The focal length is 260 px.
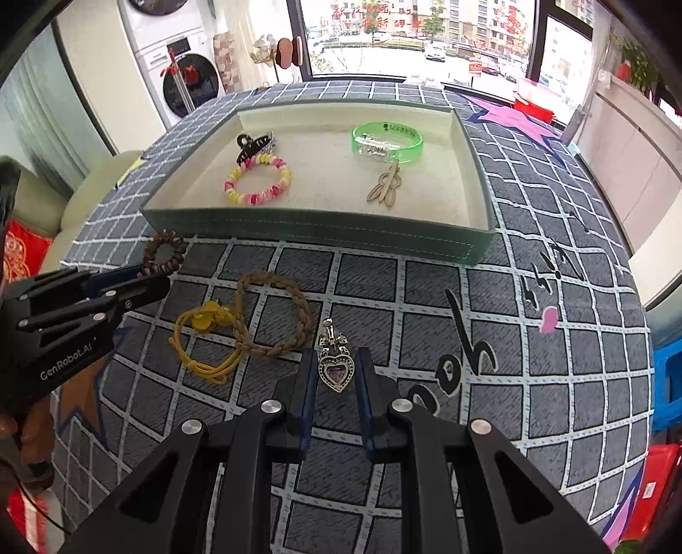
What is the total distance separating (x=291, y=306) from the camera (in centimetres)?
16.1

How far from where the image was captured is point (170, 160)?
0.305m

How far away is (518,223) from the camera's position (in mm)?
176

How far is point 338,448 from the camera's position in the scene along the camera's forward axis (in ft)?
0.385

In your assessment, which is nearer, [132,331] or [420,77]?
[132,331]

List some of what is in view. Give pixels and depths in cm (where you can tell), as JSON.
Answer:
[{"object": "yellow hair tie", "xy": [205, 341]}, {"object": "braided tan ring", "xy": [273, 315]}, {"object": "silver heart pendant", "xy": [335, 362], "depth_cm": 12.5}, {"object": "grey checked cloth", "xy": [533, 384], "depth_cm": 11.7}, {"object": "tan clip", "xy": [386, 188], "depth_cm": 20.1}, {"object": "green wristband", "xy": [386, 143]}]

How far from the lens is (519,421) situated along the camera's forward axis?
10.9 cm

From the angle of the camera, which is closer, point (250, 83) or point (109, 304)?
point (109, 304)

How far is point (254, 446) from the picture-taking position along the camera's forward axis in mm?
58

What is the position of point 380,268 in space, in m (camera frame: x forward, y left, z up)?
(0.168, -0.030, 0.015)

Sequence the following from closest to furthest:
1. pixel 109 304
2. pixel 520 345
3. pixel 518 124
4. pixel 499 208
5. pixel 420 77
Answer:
pixel 109 304
pixel 520 345
pixel 499 208
pixel 518 124
pixel 420 77

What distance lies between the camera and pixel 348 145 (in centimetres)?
24.4

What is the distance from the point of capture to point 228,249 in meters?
0.190

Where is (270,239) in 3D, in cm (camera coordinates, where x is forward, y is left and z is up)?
(19.2, 4.8, 3.9)

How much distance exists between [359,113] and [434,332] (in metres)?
0.264

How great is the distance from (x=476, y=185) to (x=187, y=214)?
0.227m

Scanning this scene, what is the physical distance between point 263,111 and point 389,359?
33.4 centimetres

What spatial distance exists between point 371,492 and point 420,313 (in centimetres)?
10.5
